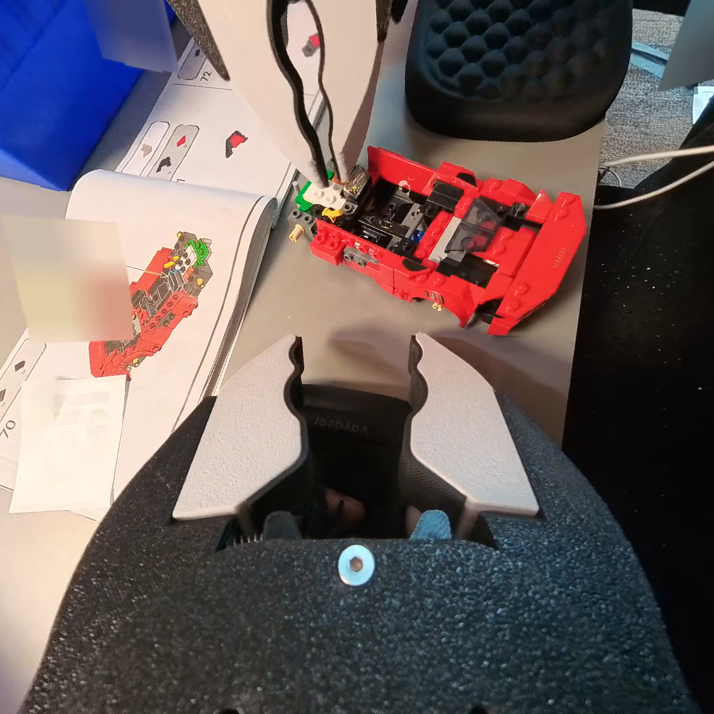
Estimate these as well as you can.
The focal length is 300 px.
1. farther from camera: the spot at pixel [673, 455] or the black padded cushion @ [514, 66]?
Looks like the black padded cushion @ [514, 66].
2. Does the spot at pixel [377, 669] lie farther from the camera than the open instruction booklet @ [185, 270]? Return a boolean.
false
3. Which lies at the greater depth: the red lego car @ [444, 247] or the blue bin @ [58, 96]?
Farther: the blue bin
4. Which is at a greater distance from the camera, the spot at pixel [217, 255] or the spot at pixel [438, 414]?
My answer is the spot at pixel [217, 255].
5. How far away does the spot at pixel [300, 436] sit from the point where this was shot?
Close to 7.8 cm.
